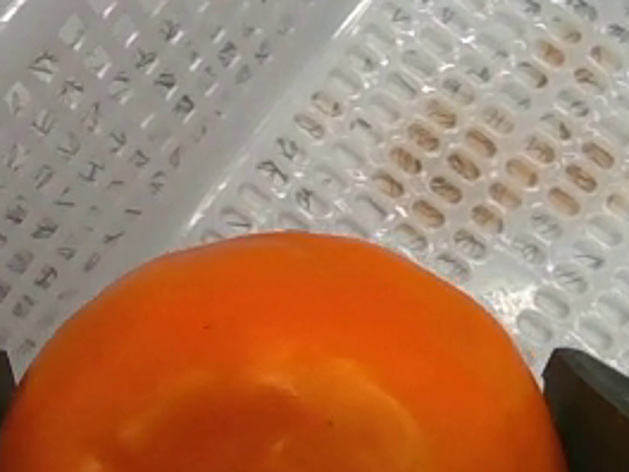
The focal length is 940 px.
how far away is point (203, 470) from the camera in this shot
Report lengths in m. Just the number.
0.108
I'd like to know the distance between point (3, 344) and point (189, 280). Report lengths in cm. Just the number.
15.9
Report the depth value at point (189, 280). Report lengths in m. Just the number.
0.123
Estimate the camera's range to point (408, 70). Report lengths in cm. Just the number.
31.2
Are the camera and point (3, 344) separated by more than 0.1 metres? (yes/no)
yes
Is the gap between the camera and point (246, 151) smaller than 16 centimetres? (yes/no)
no
